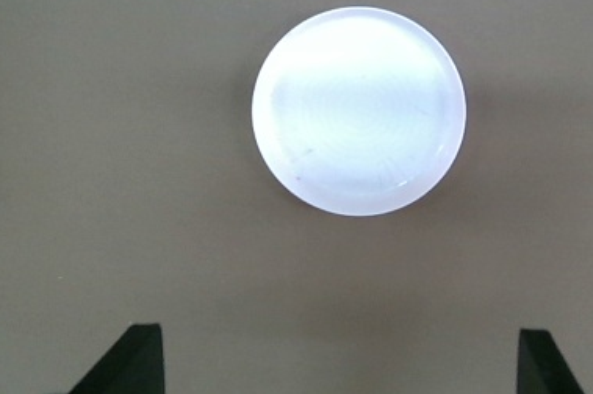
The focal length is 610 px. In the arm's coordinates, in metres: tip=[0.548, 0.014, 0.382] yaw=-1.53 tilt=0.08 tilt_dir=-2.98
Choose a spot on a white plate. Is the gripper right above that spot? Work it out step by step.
White plate: pixel (359, 96)
Spot straight below the gripper: (365, 107)
Gap right in the image ≈ -0.005 m
Gap up in the image ≈ 0.010 m
Image right, in the arm's axes = (cos(yaw), sin(yaw)) = (cos(-1.53), sin(-1.53)) = (0.041, -0.999)
Image up, in the arm's axes = (-sin(yaw), cos(yaw)) = (0.999, 0.041)
Move = gap right · image right + gap up · image up = -0.005 · (0.041, -0.999) + 0.010 · (0.999, 0.041) = (0.010, 0.005) m
Target = tip + move = (0.548, 0.014) + (0.010, 0.005) = (0.558, 0.019) m
Length of the move = √(0.010² + 0.005²) = 0.011 m
Lined up (within 0.02 m)? 0.011 < 0.02, so yes
